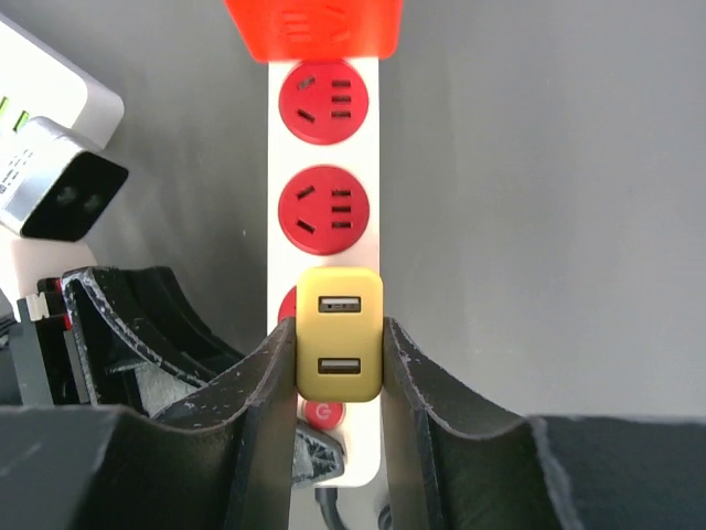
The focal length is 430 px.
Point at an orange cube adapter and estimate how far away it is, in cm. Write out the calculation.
Position in the image: (280, 30)
Endpoints: (239, 30), (398, 30)
Size in pixels = 398 - 239 = 159 px
Physical size ≈ 5.3 cm
Depth = focal length · physical size / size in pixels = 430 · 5.3 / 159 = 14.3 cm
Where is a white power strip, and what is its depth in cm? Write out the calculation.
Position in the image: (292, 155)
Endpoints: (268, 194), (378, 194)
Size in pixels = 378 - 268 = 110 px
Physical size ≈ 4.3 cm
Depth = focal length · physical size / size in pixels = 430 · 4.3 / 110 = 16.8 cm
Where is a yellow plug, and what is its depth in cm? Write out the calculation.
Position in the image: (339, 298)
Endpoints: (339, 267), (339, 401)
Size in pixels = 401 - 267 = 134 px
Physical size ≈ 3.9 cm
Depth = focal length · physical size / size in pixels = 430 · 3.9 / 134 = 12.5 cm
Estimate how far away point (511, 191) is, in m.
0.23
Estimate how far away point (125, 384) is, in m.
0.16
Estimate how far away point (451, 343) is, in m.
0.24
